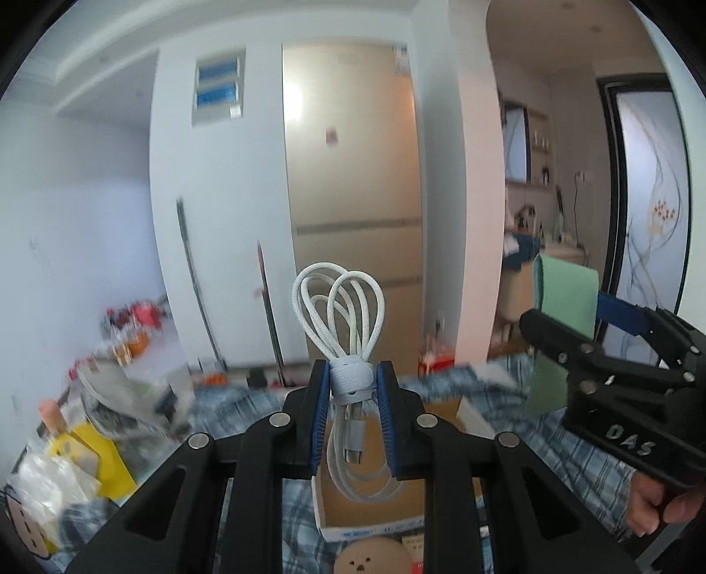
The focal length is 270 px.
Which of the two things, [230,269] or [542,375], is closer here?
[542,375]

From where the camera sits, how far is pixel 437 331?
5.312ft

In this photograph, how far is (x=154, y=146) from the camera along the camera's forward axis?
3.718ft

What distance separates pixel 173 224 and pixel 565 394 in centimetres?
179.4

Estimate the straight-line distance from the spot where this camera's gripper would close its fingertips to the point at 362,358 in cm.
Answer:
1.3

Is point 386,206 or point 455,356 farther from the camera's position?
point 455,356

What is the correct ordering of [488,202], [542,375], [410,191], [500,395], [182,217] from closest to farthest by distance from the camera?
[542,375] → [500,395] → [410,191] → [488,202] → [182,217]

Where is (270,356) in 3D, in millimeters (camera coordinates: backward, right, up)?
(-1734, -551, -395)

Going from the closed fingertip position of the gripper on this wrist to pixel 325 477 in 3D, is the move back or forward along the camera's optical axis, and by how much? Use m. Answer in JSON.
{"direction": "forward", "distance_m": 0.172}

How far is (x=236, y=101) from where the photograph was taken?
1.15 meters

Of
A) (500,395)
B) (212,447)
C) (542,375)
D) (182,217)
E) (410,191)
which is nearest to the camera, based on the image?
(212,447)

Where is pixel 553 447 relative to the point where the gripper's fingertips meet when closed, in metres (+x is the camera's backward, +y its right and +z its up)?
(-0.145, 0.299, -0.189)

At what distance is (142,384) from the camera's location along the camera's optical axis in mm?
411

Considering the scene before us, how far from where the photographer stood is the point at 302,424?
0.08 m

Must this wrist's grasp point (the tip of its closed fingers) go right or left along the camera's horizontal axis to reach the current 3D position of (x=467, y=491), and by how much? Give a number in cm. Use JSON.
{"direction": "right", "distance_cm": 2.6}

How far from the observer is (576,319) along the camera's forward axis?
0.13 m

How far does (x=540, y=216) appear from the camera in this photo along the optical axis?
162.6cm

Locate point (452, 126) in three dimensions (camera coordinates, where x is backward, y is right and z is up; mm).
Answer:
(-1074, 491, 842)

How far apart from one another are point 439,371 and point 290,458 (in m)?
0.51

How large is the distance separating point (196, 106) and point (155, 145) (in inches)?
13.76

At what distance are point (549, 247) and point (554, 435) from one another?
4.936 feet

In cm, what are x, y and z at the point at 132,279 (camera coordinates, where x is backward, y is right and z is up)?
(-238.8, -256.8, 21.8)

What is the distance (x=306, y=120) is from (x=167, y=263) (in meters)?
1.22

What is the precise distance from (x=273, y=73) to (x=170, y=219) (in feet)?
3.50

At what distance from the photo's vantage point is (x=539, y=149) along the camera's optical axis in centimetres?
144.6

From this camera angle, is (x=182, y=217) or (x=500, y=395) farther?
(x=182, y=217)

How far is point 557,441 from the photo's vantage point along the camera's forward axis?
0.28 m
